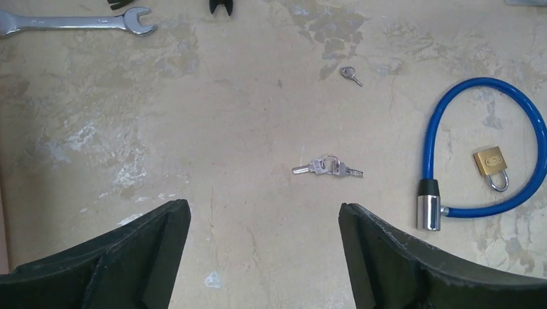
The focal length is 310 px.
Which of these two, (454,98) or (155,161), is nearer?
(155,161)

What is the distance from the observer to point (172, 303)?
0.302 metres

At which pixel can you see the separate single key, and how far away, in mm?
(351,73), 390 mm

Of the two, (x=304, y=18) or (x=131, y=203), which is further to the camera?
(x=304, y=18)

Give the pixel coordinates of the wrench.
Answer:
(60, 22)

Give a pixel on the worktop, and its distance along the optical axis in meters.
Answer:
(223, 113), 0.354 meters

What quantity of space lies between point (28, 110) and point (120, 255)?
32.6 centimetres

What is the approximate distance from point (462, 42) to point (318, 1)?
221 mm

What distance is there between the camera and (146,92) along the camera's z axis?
1.131 feet

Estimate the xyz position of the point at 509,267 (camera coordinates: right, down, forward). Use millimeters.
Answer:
(296, 142, 370)

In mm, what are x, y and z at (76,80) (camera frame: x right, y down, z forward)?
(-215, -81, 335)

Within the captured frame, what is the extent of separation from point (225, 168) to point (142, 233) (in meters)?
0.243

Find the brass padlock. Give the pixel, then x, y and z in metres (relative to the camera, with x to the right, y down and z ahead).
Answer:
[489, 161], at (0.282, 0.010, 0.387)

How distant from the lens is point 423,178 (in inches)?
14.30

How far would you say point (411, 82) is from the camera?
1.329 ft

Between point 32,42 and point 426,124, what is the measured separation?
1.554 feet

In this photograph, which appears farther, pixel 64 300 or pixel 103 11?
pixel 103 11

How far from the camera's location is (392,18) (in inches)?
16.68

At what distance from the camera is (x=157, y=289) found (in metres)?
0.110

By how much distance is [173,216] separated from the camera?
12.7 cm

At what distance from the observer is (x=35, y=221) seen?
29.9 cm

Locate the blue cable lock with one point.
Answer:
[536, 127]
